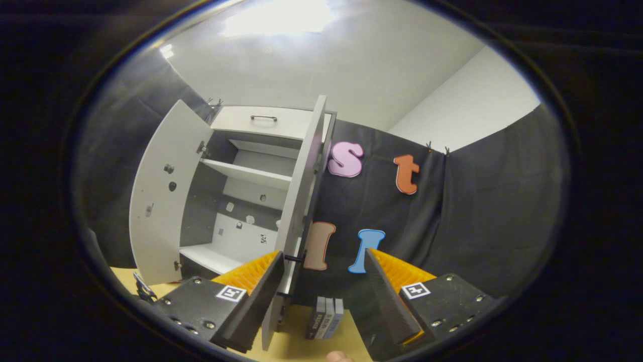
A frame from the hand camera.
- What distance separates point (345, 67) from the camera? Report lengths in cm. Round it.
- 123 centimetres.
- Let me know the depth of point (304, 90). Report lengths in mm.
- 1622 millimetres.
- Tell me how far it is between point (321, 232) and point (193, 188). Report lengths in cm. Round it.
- 65 centimetres.
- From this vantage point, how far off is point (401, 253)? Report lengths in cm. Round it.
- 71 centimetres.
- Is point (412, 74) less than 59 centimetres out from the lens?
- No.
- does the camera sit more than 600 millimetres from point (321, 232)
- Yes.
